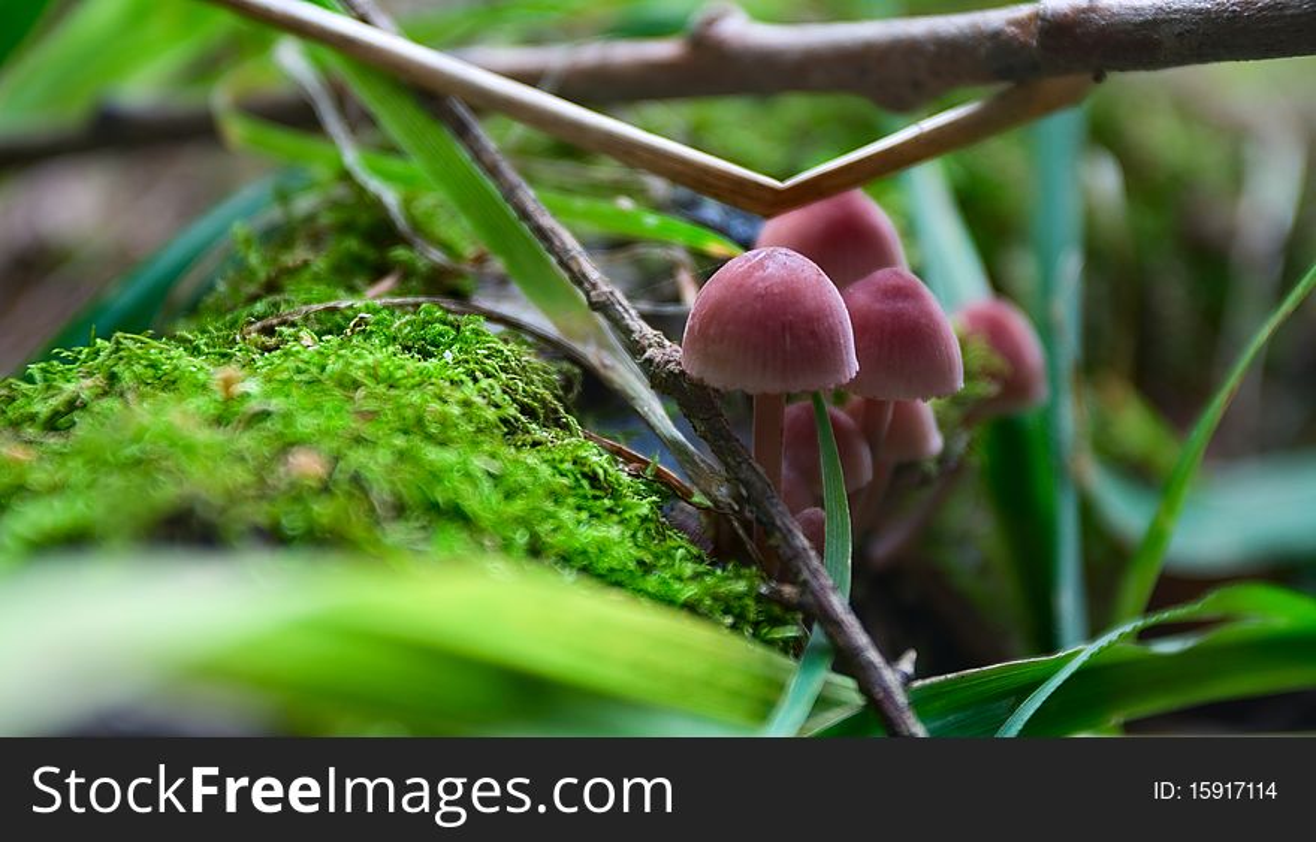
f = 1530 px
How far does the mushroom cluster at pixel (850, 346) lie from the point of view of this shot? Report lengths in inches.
5.6 inches
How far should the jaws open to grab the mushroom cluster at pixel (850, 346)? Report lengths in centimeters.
3.4 centimeters
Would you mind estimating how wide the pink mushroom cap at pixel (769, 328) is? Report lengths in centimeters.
1.5 centimeters
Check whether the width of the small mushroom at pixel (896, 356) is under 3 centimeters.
yes
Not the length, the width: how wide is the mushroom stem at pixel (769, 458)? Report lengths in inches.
0.1 inches
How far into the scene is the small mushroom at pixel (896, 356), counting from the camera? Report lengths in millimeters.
150 millimeters
